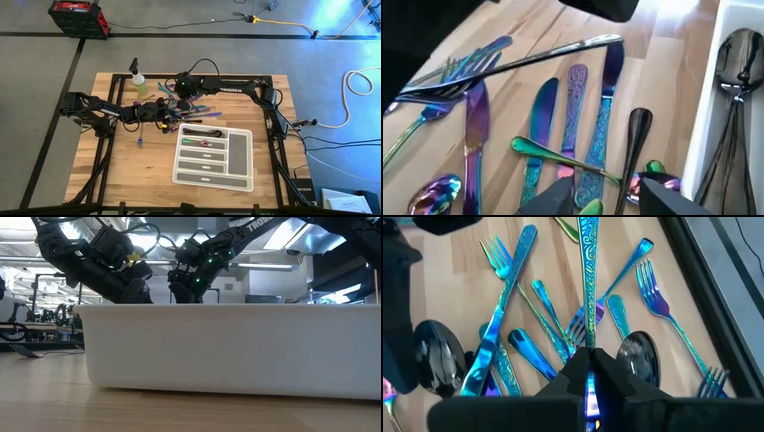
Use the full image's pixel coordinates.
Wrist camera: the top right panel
Query: Find the depth of the dark black spoon handle located at (634, 150). Use centimeters.
Result: ~22 centimetres
Query: Do I correct left or right to get aligned with the dark black spoon handle located at (634, 150)?
Result: right
